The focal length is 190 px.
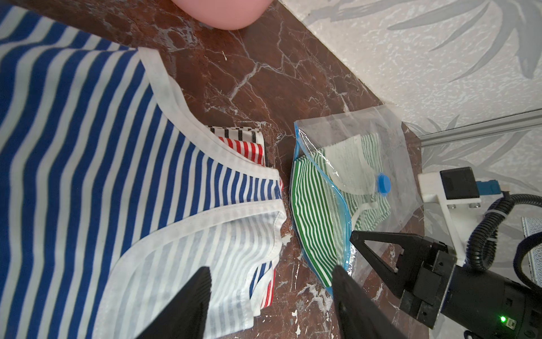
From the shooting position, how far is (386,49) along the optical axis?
42.7cm

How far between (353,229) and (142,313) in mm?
352

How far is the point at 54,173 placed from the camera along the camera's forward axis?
0.365ft

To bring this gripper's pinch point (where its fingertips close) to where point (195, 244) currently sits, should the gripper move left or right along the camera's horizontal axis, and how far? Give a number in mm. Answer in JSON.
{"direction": "left", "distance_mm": 58}

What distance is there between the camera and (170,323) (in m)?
0.062

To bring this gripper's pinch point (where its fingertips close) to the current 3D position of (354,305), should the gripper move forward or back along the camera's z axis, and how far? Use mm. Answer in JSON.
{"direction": "back", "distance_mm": 25}

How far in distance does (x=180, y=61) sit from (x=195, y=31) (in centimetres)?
4.7

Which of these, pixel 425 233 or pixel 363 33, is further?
pixel 425 233

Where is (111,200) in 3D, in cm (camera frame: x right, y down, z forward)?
(-10.5, 2.0, 12.5)

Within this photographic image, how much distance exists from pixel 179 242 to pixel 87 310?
63mm

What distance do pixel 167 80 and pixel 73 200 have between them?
3.71 inches

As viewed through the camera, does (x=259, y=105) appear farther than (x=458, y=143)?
No

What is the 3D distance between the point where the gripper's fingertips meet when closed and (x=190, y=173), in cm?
9.4

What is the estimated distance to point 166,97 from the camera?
0.141 meters

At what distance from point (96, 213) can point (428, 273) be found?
0.274m

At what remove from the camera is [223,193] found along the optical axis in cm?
16.7

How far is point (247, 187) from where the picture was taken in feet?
0.613

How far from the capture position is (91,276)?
0.121 meters

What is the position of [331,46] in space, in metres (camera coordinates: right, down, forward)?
(0.139, -0.257, 0.427)

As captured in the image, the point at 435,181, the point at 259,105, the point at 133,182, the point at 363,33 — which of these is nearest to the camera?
the point at 133,182

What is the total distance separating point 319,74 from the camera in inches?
14.93

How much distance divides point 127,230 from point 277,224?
134 millimetres

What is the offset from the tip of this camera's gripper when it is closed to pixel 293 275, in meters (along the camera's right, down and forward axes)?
(0.035, 0.099, 0.189)

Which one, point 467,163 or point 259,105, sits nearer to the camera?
point 259,105

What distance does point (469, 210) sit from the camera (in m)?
0.193

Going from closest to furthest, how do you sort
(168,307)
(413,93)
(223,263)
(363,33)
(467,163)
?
(168,307), (223,263), (363,33), (413,93), (467,163)

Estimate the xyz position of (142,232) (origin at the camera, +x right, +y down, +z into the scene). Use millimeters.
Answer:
(-88, 41, 131)
